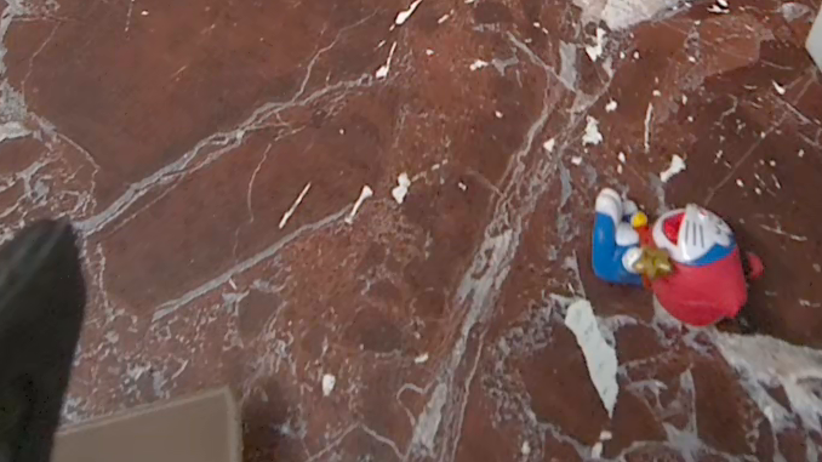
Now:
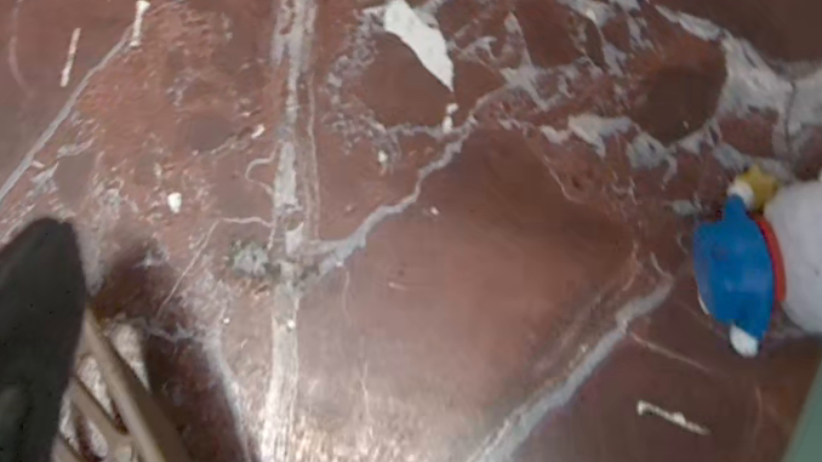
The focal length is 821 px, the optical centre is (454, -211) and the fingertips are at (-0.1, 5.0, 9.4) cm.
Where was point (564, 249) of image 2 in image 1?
out of view
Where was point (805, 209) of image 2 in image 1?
out of view
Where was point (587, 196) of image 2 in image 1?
out of view
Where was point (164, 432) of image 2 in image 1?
out of view
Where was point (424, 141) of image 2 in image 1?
[570, 455]
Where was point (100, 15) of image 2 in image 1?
[330, 182]
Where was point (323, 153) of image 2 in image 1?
[471, 412]
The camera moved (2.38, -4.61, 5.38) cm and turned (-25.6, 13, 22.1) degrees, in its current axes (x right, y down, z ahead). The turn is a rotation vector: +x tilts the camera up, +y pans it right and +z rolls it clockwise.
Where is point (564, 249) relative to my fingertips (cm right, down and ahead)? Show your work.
Same point in image 1: out of view, so can't triangulate
Depth by eye ≈ 21.5 cm
Right of the camera ≈ 2.9 cm
Down from the camera ≈ 11.3 cm
From the fingertips = (right, down, depth) - fingertips = (2.9, 11.3, 21.5) - (-0.1, 5.0, 9.4) = (3.0, 6.3, 12.1) cm
Between the fingers? no
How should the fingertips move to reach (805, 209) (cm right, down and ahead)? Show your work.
Same point in image 1: out of view, so can't triangulate
Depth by eye ≈ 19.6 cm
Right of the camera ≈ 8.4 cm
Down from the camera ≈ 9.4 cm
From the fingertips = (right, down, depth) - fingertips = (8.4, 9.4, 19.6) - (-0.1, 5.0, 9.4) = (8.5, 4.4, 10.2) cm
Between the fingers? no
